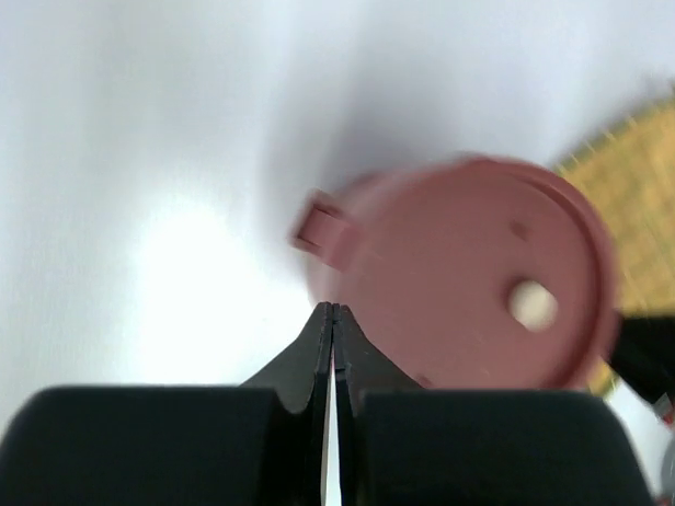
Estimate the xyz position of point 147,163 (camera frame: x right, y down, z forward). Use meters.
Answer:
(-0.141, -0.066, 0.319)

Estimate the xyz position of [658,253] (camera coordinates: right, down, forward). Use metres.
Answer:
(0.301, 0.001, 0.394)

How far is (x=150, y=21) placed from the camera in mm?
303

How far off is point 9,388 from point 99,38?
0.898ft

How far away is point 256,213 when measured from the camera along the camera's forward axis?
1.104 feet

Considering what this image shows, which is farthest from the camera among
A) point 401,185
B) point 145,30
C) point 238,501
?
point 145,30

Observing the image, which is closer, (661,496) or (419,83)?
(419,83)

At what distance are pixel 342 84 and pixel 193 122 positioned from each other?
116 mm

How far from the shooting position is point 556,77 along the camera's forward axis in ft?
1.16

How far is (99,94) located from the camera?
12.05 inches

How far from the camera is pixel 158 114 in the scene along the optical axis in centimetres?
31.4

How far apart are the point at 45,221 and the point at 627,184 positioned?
1.571ft

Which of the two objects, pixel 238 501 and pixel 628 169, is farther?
pixel 628 169

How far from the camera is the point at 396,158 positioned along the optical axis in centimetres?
34.6

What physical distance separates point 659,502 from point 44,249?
646 mm

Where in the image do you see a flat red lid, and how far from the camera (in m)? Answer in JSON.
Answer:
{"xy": [471, 290], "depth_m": 0.204}

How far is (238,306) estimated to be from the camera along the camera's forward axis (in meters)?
0.35

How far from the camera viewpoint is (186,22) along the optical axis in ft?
1.01
